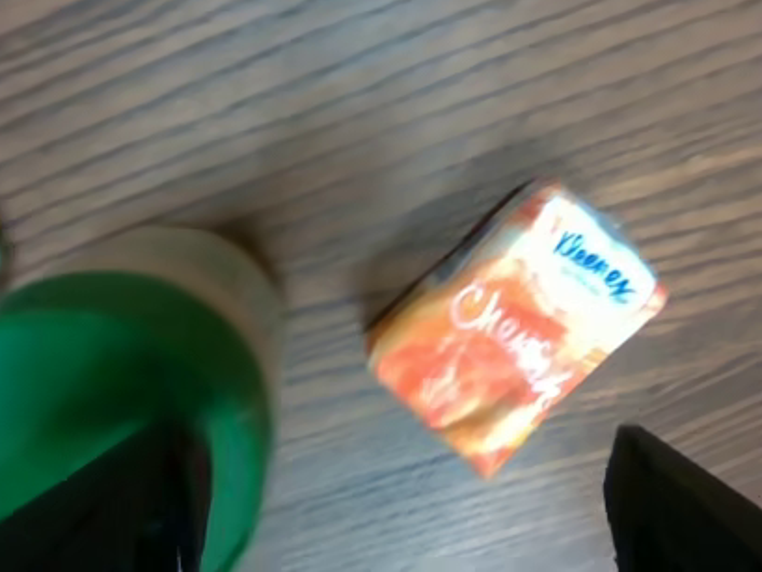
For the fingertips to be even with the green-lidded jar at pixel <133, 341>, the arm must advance 0.011 m.
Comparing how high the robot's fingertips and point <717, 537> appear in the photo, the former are higher.
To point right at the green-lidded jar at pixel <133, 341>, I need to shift 0.044 m to the left and 0.013 m up.
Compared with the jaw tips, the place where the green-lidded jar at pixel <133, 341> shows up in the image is higher.
